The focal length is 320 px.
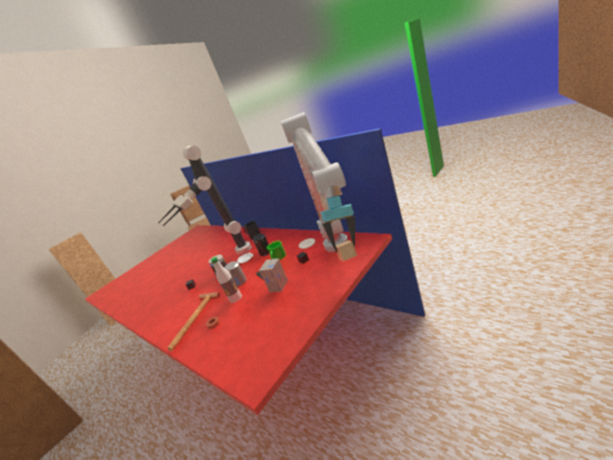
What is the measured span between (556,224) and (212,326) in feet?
7.523

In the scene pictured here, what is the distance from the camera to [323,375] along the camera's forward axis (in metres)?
1.750

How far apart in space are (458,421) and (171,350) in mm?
1221

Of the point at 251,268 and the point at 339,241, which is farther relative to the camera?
the point at 251,268

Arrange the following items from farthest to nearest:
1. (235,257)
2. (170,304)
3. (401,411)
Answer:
(235,257)
(170,304)
(401,411)

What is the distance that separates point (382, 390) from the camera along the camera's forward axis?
1554 millimetres

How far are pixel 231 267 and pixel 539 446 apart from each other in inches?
55.52

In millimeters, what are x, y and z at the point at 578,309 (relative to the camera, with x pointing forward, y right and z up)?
(1576, 1342, -391)

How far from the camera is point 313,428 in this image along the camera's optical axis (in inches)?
59.27

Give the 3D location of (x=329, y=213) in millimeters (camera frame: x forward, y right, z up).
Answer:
(1204, 85, 63)

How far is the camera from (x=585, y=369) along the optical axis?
52.34 inches

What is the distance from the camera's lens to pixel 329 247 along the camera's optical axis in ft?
5.140

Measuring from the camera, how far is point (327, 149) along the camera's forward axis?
5.315 ft

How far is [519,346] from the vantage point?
4.961 ft

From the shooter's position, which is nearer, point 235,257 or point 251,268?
point 251,268

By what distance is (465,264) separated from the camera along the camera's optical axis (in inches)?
83.93

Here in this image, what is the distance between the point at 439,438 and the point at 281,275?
924 mm

